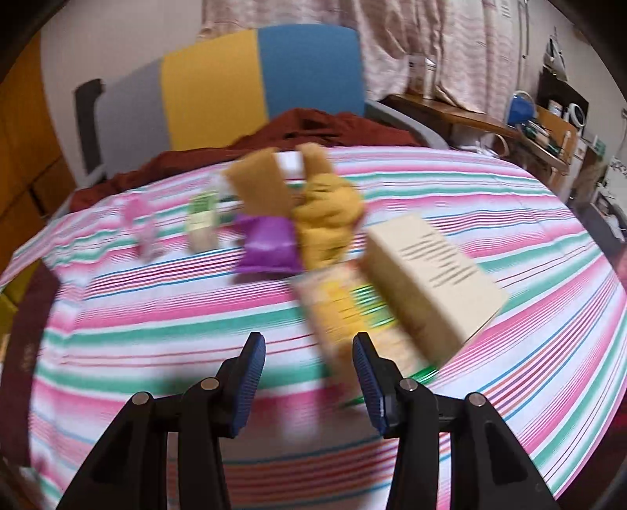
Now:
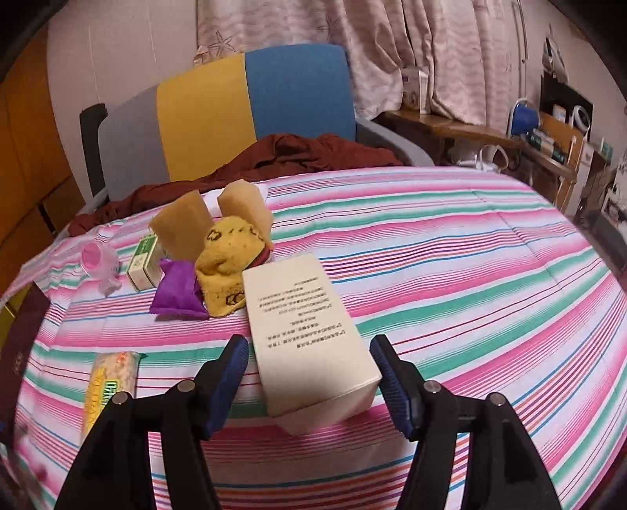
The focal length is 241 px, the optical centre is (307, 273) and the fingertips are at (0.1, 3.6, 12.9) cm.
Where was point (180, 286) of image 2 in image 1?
[273, 241]
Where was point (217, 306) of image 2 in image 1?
[315, 262]
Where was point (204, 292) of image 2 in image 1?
[305, 247]
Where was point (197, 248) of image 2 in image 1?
[277, 205]
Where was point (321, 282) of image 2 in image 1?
[438, 236]
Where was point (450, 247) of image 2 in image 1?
[486, 219]
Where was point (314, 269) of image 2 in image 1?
[425, 226]
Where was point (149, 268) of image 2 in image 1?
[213, 227]
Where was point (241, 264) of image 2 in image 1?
[350, 218]
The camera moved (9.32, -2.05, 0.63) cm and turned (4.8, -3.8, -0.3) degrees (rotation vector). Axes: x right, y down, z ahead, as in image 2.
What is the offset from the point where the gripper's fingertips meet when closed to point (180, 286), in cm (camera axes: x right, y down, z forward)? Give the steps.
In image 1: (273, 241)
Lens distortion: too large to triangulate
Estimated depth: about 18.0 cm
Right of the camera: about -10.6 cm
Down from the camera: about 1.0 cm
Offset = (right, down, depth) - fingertips = (-10.6, 1.0, 18.0) - (0.1, 3.6, 12.9) = (-10.7, -2.6, 5.1) cm
Would closing now pinch that exact spot? no
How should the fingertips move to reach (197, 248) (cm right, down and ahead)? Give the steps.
In image 1: (277, 205)
Lens distortion: too large to triangulate
Estimated depth: about 20.9 cm
Right of the camera: about -10.4 cm
Down from the camera: about -2.4 cm
Offset = (right, down, depth) - fingertips = (-10.4, -2.4, 20.9) - (0.1, 3.6, 12.9) = (-10.5, -6.0, 8.0) cm
Would closing now pinch that exact spot? no
